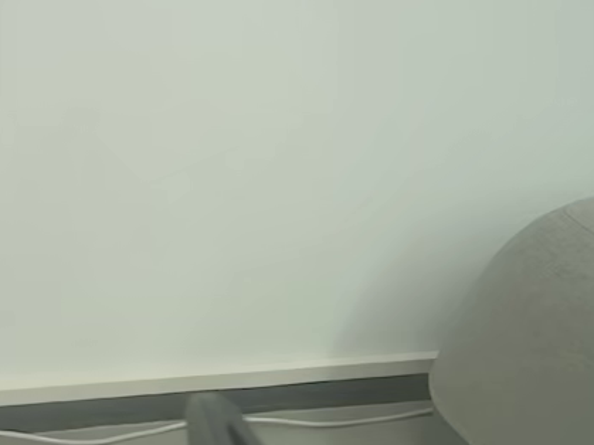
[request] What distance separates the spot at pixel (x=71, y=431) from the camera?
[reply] Approx. 0.778 m
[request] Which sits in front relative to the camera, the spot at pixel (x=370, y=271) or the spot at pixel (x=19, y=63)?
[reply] The spot at pixel (x=19, y=63)
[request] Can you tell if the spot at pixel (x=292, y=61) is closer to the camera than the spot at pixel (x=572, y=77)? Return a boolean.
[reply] True
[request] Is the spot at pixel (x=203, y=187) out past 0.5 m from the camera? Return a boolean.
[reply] True
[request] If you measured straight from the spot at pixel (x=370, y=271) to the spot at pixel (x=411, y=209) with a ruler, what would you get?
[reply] Approx. 0.081 m
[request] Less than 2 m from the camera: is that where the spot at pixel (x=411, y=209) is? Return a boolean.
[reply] True
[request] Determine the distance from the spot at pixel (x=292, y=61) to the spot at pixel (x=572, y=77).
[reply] Approx. 0.303 m
